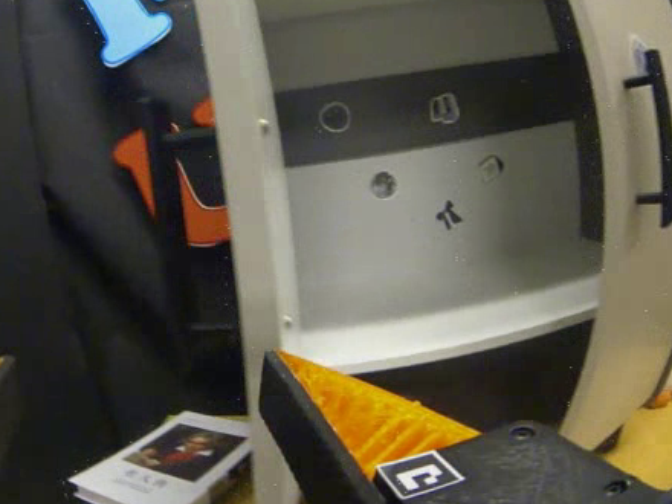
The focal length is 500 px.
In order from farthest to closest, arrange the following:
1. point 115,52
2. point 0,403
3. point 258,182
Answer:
point 115,52, point 258,182, point 0,403

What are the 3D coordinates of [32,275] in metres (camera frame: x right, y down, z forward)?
(-0.634, 0.083, 0.920)

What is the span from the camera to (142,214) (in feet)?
3.39

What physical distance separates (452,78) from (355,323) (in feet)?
1.32

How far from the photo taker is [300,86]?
0.64m

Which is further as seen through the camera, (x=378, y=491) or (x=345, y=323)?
(x=345, y=323)

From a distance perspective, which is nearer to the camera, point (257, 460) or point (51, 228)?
point (257, 460)

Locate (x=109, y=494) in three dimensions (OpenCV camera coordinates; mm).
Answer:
(-260, 400, 561)

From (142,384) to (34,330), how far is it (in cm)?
34.3

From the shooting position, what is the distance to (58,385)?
1.00 m

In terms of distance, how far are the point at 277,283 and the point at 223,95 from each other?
8.4 cm

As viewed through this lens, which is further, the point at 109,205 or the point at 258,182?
the point at 109,205

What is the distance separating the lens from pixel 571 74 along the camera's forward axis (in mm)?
656

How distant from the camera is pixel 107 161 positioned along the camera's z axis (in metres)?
0.97

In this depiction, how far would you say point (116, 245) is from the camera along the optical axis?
103.9 cm

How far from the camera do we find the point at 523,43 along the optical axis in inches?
26.26

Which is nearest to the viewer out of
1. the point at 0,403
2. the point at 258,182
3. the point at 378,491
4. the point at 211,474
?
the point at 378,491

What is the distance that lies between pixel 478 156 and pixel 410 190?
4.76 inches

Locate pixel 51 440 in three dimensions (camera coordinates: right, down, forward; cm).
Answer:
(-59.3, 54.4, 94.9)

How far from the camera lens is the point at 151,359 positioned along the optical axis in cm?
114.6

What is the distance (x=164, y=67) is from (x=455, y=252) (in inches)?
28.71

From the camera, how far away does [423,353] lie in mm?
470

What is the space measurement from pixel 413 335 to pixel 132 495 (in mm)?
435
